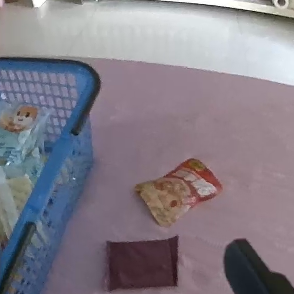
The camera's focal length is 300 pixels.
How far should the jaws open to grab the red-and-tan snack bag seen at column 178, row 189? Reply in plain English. The width across the red-and-tan snack bag seen at column 178, row 189 works out to 4.8 cm.
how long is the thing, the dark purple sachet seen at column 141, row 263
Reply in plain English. Measured along its longest side, the dark purple sachet seen at column 141, row 263 is about 7.0 cm.
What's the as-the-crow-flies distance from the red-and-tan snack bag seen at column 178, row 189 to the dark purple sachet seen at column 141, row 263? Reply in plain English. A string stretched from the red-and-tan snack bag seen at column 178, row 189 to the dark purple sachet seen at column 141, row 263 would measure 9.0 cm.
